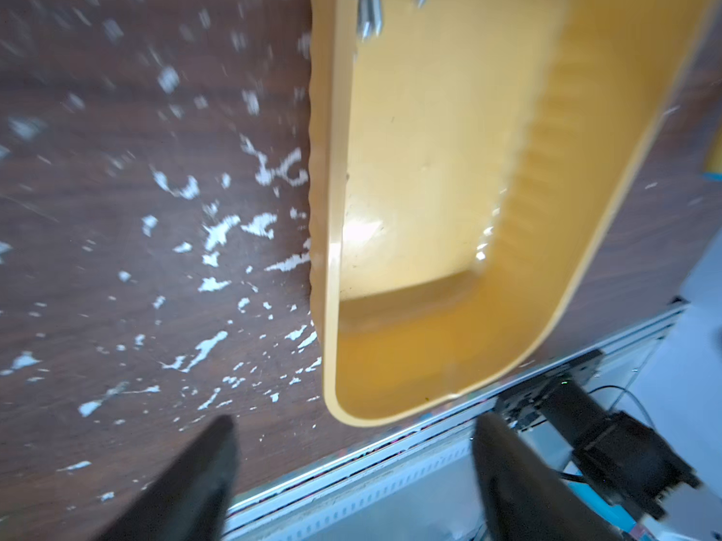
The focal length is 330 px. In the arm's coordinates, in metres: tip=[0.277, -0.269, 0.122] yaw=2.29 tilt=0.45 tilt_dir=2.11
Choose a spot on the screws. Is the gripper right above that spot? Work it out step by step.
Screws: at (371, 7)
Going straight down, the gripper lands at: (267, 246)
Error right in the image: about 0.057 m
Error up in the image: about 0.103 m
Image right, in the arm's axes = (cos(yaw), sin(yaw)) = (cos(2.29), sin(2.29)) = (-0.659, 0.752)
Image up, in the arm's axes = (-sin(yaw), cos(yaw)) = (-0.752, -0.659)
Move = error right * image right + error up * image up = 0.057 * (-0.659, 0.752) + 0.103 * (-0.752, -0.659) = (-0.115, -0.025) m
Goal = tip + move = (0.277, -0.269) + (-0.115, -0.025) = (0.162, -0.294) m
Length of the move = sqrt((-0.115)^2 + (-0.025)^2) = 0.118 m
Lined up (within 0.02 m)? 0.118 >= 0.02, so no
